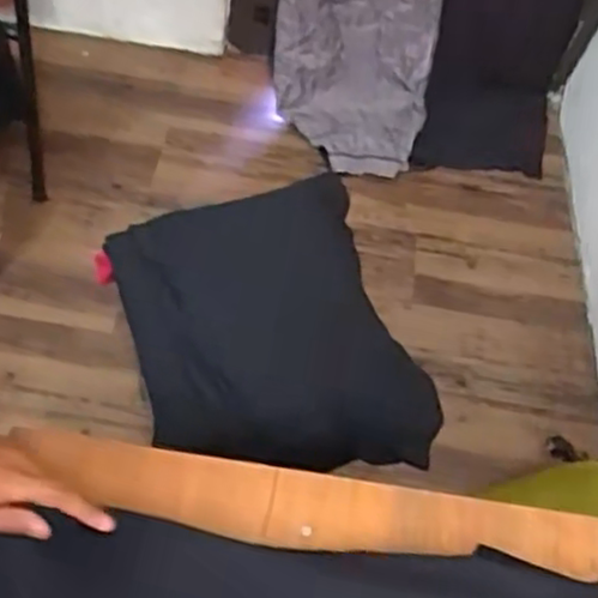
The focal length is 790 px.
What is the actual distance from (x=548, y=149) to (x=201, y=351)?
59.35 inches

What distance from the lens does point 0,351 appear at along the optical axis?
1581mm

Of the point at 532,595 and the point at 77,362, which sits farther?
the point at 77,362

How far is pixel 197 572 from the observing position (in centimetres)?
71.1

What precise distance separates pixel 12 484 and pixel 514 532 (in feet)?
1.391

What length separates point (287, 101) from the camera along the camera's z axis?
2017 millimetres

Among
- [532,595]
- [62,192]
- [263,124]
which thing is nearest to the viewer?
[532,595]

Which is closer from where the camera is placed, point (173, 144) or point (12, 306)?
point (12, 306)

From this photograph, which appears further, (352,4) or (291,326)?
(352,4)

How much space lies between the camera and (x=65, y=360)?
157.8 cm

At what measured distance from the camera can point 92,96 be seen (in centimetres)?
194.8

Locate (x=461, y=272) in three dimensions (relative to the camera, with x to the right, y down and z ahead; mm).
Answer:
(377, -65, 1859)

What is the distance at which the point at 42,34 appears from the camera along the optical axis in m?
1.942

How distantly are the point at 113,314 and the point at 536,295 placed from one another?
954mm

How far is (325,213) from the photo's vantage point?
1.179 m

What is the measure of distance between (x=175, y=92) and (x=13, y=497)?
4.985ft

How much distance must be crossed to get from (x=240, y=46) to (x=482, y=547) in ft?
5.427

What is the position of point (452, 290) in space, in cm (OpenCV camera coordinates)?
(34.8, -2.3, 182.7)

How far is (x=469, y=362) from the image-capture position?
1734mm

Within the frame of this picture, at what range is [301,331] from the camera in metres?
1.088

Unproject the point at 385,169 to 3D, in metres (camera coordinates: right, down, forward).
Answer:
(0.210, -0.318, 1.915)

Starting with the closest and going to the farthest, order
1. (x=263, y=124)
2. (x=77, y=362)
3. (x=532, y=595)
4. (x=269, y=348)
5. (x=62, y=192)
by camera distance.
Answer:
(x=532, y=595) → (x=269, y=348) → (x=77, y=362) → (x=62, y=192) → (x=263, y=124)

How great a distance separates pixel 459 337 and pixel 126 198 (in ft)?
2.700
